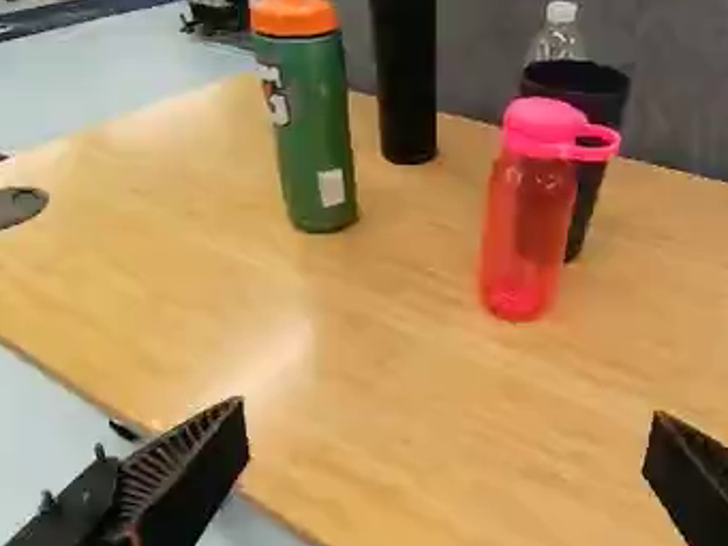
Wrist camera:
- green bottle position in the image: (307, 123)
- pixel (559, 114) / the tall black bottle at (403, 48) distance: 29.2 centimetres.
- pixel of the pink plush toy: No pink plush toy visible.
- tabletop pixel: (82, 217)
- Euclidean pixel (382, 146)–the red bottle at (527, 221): 33.6 centimetres.
